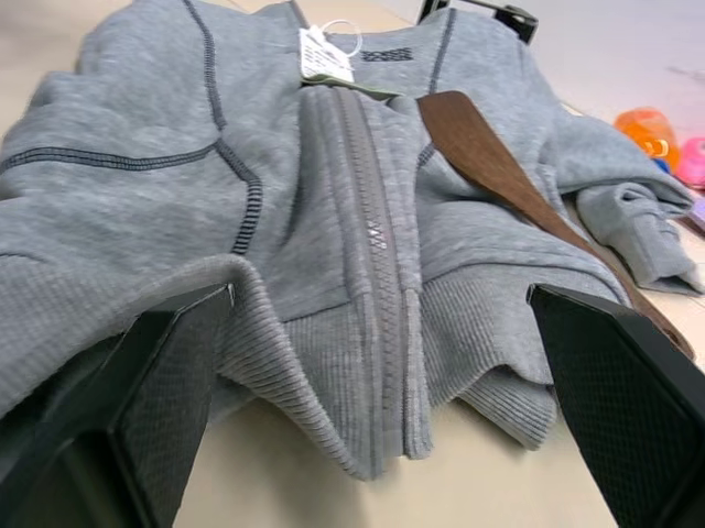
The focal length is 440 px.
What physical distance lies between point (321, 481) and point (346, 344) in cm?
4.1

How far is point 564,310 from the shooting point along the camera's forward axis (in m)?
0.087

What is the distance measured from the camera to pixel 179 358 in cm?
7.1

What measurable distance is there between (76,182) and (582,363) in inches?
5.86

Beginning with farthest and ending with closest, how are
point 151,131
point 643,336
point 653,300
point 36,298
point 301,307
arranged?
1. point 653,300
2. point 151,131
3. point 301,307
4. point 36,298
5. point 643,336

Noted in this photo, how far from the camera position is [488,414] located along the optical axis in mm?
144

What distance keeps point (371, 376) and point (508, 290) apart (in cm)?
6.9

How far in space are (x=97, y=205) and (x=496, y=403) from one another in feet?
0.441

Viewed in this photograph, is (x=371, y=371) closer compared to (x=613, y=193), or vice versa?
(x=371, y=371)

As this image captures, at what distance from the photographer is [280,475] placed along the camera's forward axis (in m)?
0.121

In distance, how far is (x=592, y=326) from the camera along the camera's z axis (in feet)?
0.255

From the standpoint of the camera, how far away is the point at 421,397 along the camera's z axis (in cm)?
12.4

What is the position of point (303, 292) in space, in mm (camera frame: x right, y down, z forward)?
(-13, 9, 132)

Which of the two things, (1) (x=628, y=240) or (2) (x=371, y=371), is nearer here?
(2) (x=371, y=371)

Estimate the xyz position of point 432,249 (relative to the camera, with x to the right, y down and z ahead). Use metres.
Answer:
(0.034, -0.006, 0.175)

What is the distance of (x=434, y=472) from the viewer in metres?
0.135

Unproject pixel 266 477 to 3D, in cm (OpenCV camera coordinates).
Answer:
(-2.2, 5.9, 11.9)

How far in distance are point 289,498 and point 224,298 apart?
63 mm

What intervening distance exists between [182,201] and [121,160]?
0.125 feet

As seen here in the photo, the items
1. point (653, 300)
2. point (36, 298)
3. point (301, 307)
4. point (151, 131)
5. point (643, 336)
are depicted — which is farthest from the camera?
point (653, 300)

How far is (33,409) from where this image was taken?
0.088m

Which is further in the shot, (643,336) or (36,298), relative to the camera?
(36,298)

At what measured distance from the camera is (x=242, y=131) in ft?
0.572
